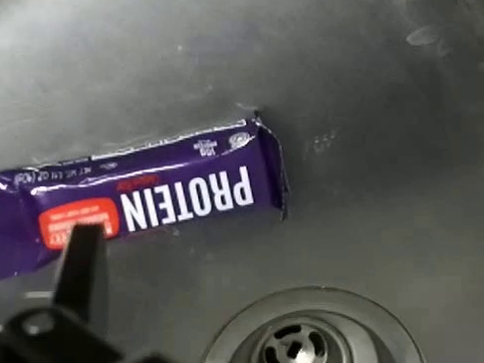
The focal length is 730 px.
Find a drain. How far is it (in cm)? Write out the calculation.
Location: (315, 348)
Endpoints: (205, 355), (412, 340)
Apparent span = sqrt((412 - 205)^2 + (355 - 340)^2) = 208 px
True span: about 10.2 cm
Distance = focal length * true span / apparent span = 730 * 10.2 / 208 = 35.8 cm
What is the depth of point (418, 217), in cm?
34.0
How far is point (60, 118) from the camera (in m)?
0.33
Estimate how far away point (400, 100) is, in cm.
32.8
